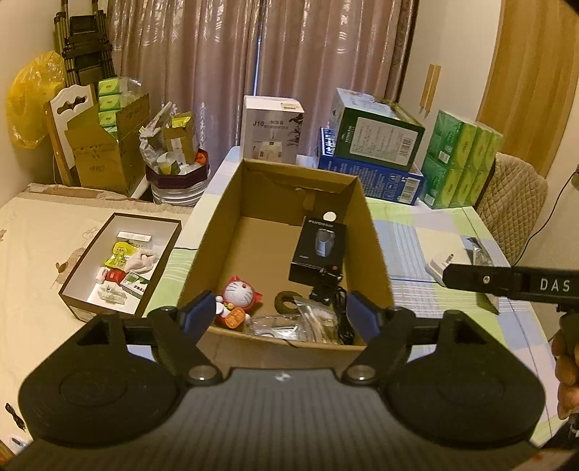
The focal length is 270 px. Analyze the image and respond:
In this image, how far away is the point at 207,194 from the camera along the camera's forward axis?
1.886 ft

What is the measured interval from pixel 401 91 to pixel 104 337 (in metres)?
1.64

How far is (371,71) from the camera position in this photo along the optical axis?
125.7 cm

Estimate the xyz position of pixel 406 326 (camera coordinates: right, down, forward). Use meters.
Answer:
(0.043, 0.033, 0.081)

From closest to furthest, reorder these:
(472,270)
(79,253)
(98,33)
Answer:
(472,270) → (79,253) → (98,33)

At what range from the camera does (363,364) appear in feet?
0.21

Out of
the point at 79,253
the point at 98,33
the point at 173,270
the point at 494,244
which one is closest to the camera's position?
the point at 173,270

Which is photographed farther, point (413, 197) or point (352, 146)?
point (413, 197)

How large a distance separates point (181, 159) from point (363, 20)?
3.933ft

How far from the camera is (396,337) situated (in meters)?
0.07

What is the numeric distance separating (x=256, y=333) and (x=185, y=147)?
3.129 feet

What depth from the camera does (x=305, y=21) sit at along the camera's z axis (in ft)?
3.68

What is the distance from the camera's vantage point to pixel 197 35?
1204 millimetres

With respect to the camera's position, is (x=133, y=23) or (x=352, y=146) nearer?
(x=352, y=146)

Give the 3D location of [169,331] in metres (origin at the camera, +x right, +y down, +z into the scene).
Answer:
(-0.037, 0.034, 0.079)

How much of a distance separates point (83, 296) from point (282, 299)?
56.9cm

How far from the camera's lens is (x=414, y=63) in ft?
3.55

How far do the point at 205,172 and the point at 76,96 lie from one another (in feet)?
2.69

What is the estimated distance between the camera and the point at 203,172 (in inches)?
45.13

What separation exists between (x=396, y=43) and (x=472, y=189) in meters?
1.01

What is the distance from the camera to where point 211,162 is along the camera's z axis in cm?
163.4

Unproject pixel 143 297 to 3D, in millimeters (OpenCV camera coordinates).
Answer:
(-343, 168, 589)
